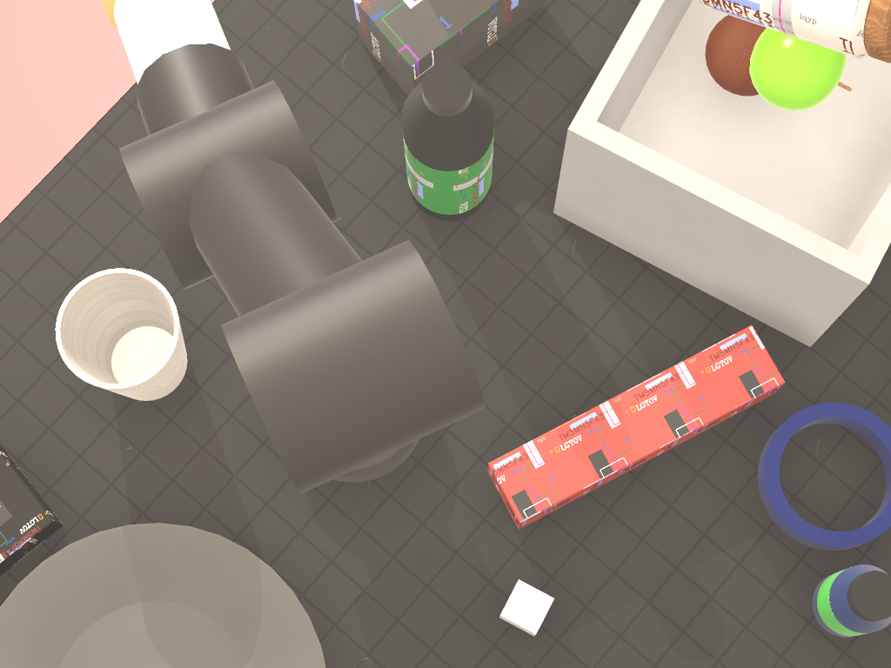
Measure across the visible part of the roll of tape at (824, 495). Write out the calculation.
Actual span ≈ 9.7 cm
Edge pixels: (824, 403), (824, 549)
Span in pixels = 549 − 403 = 146 px
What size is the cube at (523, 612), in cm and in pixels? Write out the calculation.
Actual span ≈ 2.7 cm
Edge pixels: (517, 626), (536, 589)
Span in pixels = √((536 − 517)² + (626 − 589)²) = 42 px
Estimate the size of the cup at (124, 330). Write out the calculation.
Actual span ≈ 8.4 cm
Edge pixels: (60, 309), (186, 351)
Span in pixels = √((186 − 60)² + (351 − 309)²) = 133 px
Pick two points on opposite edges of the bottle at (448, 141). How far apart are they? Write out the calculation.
Actual span ≈ 5.6 cm
Edge pixels: (404, 141), (492, 141)
Span in pixels = 492 − 404 = 88 px
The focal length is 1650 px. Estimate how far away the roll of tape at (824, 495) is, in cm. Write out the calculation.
Depth = focal length × actual span ÷ span in pixels = 1650 × 9.7 ÷ 146 = 109.6 cm
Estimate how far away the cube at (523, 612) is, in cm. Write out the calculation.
Depth = focal length × actual span ÷ span in pixels = 1650 × 2.7 ÷ 42 = 106.1 cm
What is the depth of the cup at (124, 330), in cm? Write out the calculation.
Depth = focal length × actual span ÷ span in pixels = 1650 × 8.4 ÷ 133 = 104.2 cm
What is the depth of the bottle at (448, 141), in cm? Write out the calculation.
Depth = focal length × actual span ÷ span in pixels = 1650 × 5.6 ÷ 88 = 105.0 cm
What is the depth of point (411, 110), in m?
1.028
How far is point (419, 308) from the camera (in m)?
0.627
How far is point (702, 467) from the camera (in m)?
1.118
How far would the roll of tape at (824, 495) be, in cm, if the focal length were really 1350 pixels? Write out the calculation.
Depth = focal length × actual span ÷ span in pixels = 1350 × 9.7 ÷ 146 = 89.7 cm
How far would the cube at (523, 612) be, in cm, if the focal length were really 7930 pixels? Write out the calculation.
Depth = focal length × actual span ÷ span in pixels = 7930 × 2.7 ÷ 42 = 509.8 cm
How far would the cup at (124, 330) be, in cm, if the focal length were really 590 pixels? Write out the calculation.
Depth = focal length × actual span ÷ span in pixels = 590 × 8.4 ÷ 133 = 37.3 cm
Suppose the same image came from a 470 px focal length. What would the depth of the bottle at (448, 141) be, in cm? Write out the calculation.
Depth = focal length × actual span ÷ span in pixels = 470 × 5.6 ÷ 88 = 29.9 cm
